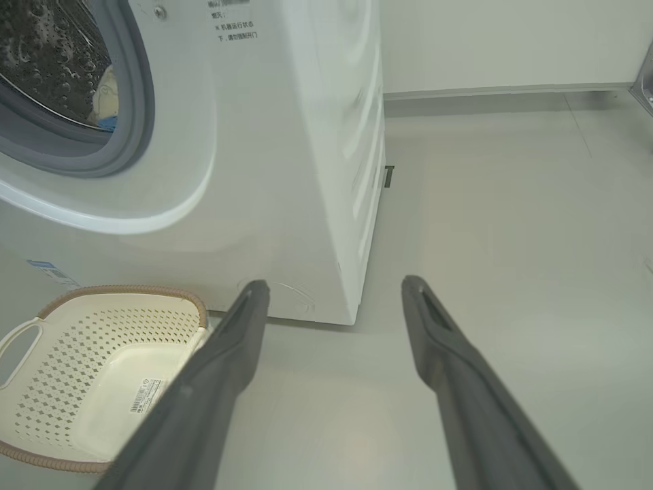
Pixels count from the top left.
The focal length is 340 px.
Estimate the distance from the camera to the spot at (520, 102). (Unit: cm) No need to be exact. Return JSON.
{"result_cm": 87}
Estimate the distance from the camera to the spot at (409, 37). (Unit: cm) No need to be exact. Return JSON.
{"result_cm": 72}
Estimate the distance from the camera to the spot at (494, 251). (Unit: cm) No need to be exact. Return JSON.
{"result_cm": 57}
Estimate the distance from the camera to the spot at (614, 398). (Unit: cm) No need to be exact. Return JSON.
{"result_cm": 40}
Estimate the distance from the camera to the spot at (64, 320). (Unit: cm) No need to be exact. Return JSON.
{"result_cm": 50}
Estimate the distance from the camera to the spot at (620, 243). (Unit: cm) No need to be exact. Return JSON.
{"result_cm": 54}
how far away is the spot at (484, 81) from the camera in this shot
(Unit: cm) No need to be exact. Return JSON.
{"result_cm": 78}
